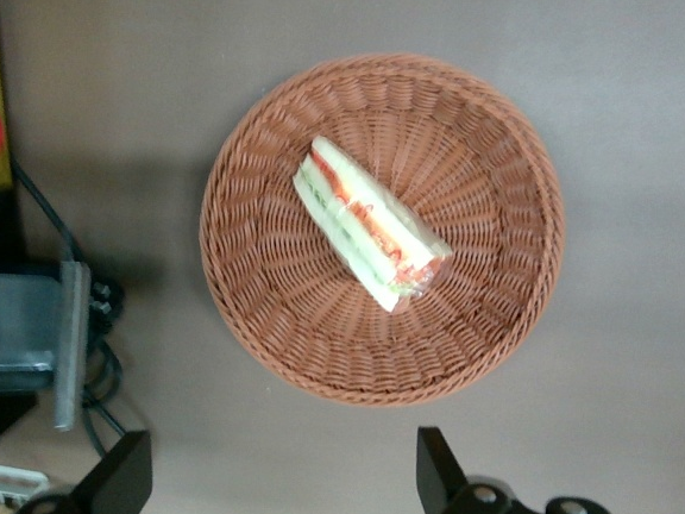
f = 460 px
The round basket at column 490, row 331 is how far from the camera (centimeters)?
40.6cm
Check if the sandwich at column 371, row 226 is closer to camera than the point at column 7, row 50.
yes
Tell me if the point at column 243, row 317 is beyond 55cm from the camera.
no
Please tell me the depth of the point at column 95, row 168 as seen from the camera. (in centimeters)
42.2cm
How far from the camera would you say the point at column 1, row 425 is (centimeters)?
45.0cm
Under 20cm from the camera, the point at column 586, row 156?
no
